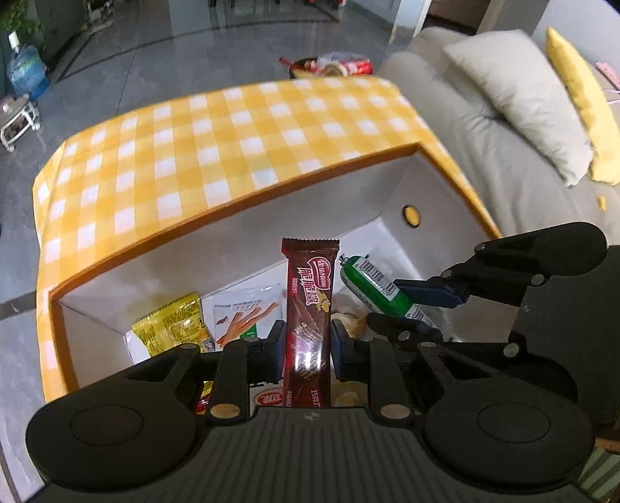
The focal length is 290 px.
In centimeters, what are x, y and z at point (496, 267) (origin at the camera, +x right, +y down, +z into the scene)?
(9.9, 0.4, 13.1)

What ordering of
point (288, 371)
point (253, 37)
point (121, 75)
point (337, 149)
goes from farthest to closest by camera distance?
point (253, 37) → point (121, 75) → point (337, 149) → point (288, 371)

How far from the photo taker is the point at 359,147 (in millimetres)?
358

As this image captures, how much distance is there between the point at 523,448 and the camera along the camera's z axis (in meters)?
0.037

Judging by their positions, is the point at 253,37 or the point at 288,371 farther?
the point at 253,37

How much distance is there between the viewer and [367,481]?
3.9 centimetres

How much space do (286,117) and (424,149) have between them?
0.231m

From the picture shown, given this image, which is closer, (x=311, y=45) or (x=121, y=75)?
(x=121, y=75)

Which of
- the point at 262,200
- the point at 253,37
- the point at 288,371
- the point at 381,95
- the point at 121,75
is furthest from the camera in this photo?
the point at 253,37

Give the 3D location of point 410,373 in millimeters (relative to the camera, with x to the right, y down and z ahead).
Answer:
(34, 40, 91)

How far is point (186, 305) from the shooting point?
0.747 ft

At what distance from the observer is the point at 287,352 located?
0.139 metres

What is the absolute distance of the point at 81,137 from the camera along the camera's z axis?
32.1 cm

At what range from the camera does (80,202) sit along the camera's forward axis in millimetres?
273

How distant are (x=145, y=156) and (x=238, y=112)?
14.4cm

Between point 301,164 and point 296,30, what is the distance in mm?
1765

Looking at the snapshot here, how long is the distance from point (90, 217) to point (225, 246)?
0.717ft

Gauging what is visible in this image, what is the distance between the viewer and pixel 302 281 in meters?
0.156

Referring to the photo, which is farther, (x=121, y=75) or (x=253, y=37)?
(x=253, y=37)

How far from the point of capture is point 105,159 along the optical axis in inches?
12.00

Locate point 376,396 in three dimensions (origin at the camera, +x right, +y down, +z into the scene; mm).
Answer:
(17, 35, 66)

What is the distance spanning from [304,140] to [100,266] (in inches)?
11.41

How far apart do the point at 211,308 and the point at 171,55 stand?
5.485 feet
